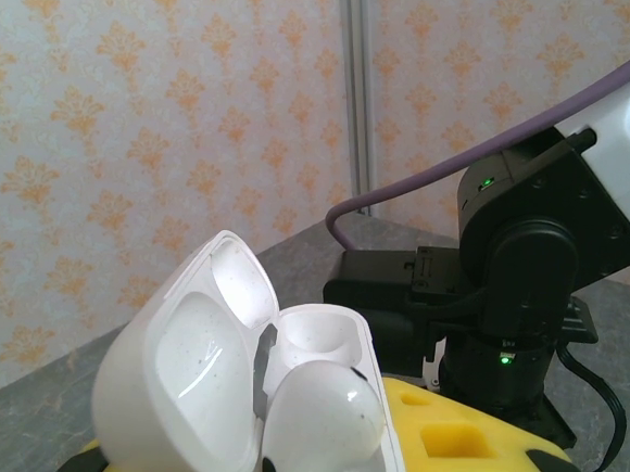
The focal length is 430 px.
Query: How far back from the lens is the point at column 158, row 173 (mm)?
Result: 583
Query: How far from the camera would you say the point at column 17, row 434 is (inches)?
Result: 17.0
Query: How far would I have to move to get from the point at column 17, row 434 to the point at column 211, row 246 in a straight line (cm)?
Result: 49.7
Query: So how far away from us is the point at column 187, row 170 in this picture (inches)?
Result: 24.2
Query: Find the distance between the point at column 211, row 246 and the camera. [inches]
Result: 3.1
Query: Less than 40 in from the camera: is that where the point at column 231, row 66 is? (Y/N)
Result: Y.
